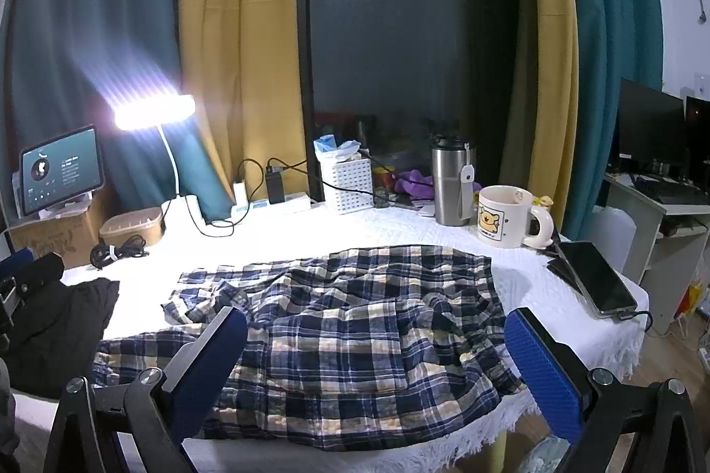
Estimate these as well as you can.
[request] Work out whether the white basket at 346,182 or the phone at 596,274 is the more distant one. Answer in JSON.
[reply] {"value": "white basket"}
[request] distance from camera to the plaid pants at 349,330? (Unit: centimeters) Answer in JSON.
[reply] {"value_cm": 29.1}
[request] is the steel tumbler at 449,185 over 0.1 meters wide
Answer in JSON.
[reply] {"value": false}
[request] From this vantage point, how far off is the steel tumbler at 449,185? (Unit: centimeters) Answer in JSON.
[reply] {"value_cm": 54.7}
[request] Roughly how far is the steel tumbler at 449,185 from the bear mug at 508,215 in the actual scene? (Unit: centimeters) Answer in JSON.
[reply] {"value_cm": 12.8}
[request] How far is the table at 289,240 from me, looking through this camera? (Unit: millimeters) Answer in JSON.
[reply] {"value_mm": 576}
